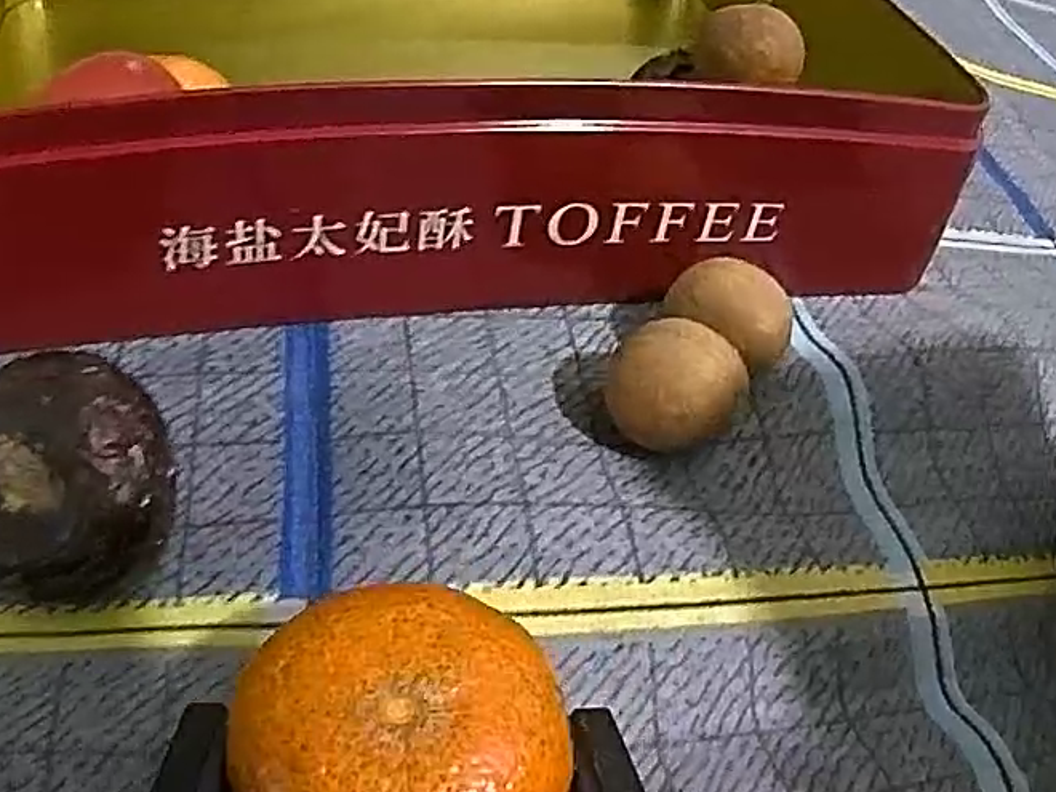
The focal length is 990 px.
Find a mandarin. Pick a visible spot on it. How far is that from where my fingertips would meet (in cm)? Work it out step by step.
Where the fingertips would meet: pixel (391, 734), depth: about 13.1 cm
Mandarin: pixel (402, 762), depth: about 9.8 cm
Forward = object depth - fingertip depth = 9.8 - 13.1 = -3.3 cm
Right of the fingertips: about 0.1 cm
Down from the fingertips: about -0.6 cm
Straight-line distance = sqrt(forward^2 + right^2 + down^2) = sqrt((-3.3)^2 + 0.1^2 + (-0.6)^2) = 3.4 cm
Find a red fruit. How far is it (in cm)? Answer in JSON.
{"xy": [117, 76], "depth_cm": 16.0}
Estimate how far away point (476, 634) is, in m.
0.109
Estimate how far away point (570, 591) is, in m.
0.154
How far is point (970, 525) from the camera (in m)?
0.166
